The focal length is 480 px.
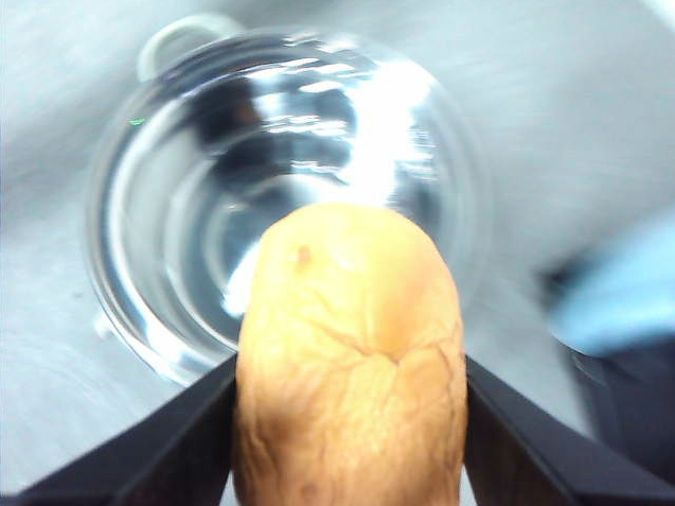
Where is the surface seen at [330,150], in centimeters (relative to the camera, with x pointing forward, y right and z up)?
(37.4, -0.6, 8.0)

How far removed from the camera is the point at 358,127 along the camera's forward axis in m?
0.347

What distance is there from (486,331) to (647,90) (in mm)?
293

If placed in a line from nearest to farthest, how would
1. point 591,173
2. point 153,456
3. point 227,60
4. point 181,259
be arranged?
1. point 153,456
2. point 227,60
3. point 181,259
4. point 591,173

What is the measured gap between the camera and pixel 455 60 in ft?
1.535

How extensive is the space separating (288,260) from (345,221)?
0.014 metres

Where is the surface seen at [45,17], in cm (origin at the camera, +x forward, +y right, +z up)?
(46.3, -28.0, 22.6)

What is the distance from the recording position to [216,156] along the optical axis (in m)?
0.359

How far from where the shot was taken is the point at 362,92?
32.3 cm

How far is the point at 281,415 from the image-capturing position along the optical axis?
0.087 meters

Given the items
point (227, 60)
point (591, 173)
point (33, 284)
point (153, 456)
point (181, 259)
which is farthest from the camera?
point (591, 173)

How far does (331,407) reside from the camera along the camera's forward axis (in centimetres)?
8.5

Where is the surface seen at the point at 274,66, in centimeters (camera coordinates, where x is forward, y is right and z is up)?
(31.8, -4.1, 12.3)

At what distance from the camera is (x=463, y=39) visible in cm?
47.3

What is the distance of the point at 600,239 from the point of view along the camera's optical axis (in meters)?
0.433

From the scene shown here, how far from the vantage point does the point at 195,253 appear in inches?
14.66

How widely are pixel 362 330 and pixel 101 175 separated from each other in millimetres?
265

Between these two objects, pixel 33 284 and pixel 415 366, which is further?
pixel 33 284

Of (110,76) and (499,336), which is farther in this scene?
(110,76)

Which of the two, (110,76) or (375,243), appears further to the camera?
(110,76)

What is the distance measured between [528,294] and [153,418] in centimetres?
39.4

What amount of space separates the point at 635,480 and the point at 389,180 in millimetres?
309

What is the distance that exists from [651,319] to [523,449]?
1.227ft
